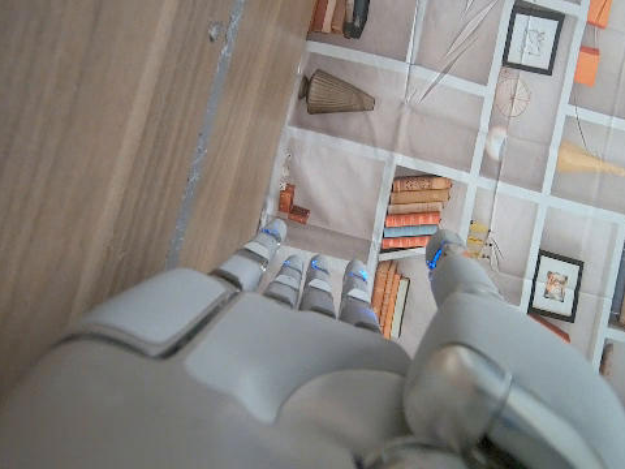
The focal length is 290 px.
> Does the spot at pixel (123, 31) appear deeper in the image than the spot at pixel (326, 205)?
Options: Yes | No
No
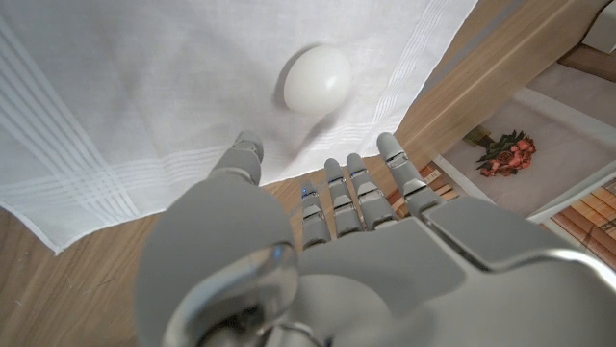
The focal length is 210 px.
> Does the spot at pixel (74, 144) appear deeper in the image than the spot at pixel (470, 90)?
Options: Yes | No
No
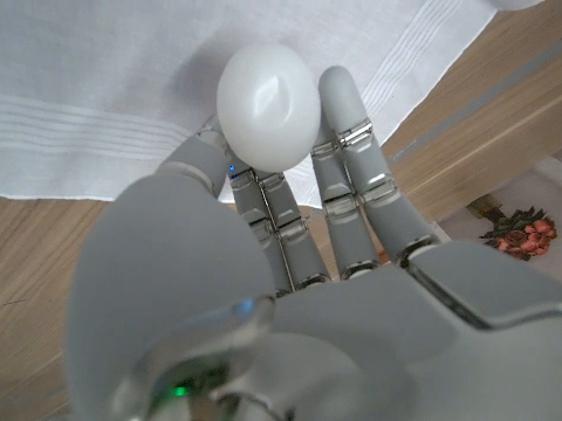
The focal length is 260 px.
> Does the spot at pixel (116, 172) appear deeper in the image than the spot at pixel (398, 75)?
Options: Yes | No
No
